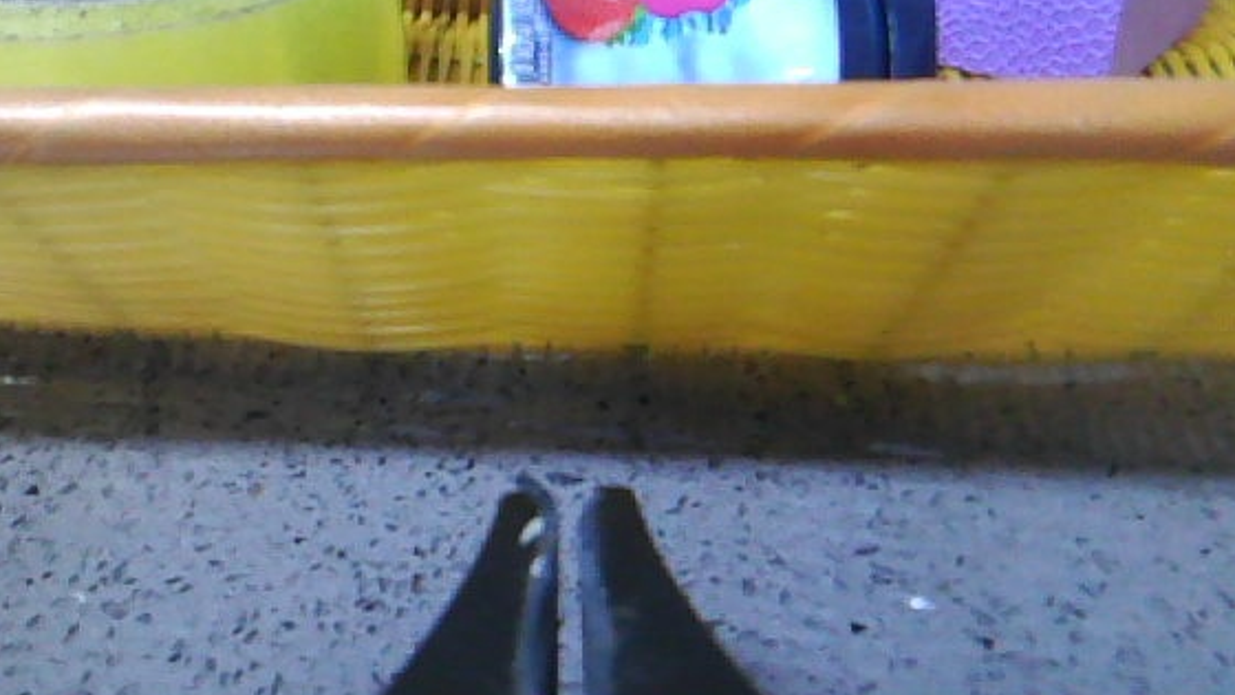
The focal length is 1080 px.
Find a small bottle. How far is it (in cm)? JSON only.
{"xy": [808, 18], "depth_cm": 19.6}
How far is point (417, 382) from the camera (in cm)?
19.3
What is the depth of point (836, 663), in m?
0.15
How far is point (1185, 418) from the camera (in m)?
0.18
